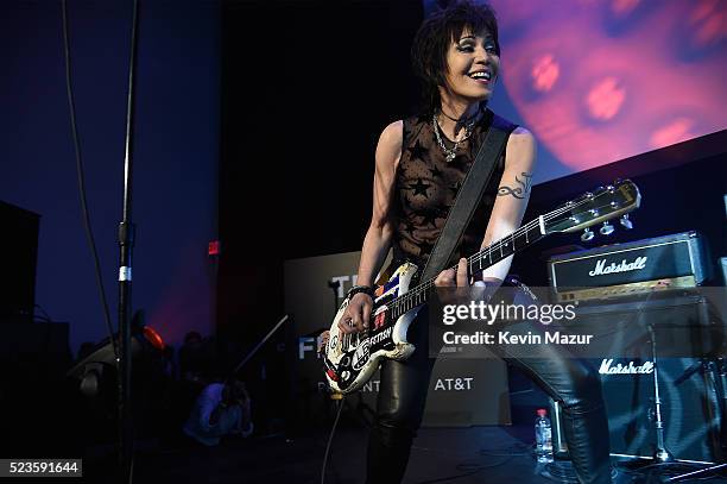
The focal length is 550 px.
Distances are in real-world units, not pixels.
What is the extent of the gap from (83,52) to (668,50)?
211 inches

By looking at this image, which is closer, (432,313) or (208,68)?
(432,313)

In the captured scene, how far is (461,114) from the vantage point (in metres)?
2.15

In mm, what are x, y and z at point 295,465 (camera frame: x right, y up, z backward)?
(-438, -1433, -3545)

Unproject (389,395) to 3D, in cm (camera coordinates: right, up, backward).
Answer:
(8, -51, -183)

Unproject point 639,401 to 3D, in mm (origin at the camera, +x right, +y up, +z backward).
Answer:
(1589, -916, -3180)

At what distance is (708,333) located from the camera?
2.94m

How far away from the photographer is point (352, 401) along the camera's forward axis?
5.16 m

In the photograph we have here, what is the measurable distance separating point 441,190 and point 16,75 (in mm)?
4774

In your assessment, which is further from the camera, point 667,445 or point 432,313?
point 667,445

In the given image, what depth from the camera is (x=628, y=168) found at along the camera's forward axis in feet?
13.5

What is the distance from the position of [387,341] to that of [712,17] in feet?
10.6

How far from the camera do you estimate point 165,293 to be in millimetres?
6504

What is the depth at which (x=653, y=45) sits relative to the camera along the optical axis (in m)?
3.68

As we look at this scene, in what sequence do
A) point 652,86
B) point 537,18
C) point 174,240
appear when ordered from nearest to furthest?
point 652,86
point 537,18
point 174,240

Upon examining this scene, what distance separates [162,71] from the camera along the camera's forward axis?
6805 millimetres

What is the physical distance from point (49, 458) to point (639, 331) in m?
3.12

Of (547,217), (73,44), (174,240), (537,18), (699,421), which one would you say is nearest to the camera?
(547,217)

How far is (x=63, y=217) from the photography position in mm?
5371

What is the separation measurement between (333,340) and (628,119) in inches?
107

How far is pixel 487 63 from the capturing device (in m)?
2.02

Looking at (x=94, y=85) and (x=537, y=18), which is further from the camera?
(x=94, y=85)

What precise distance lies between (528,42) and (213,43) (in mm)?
4813
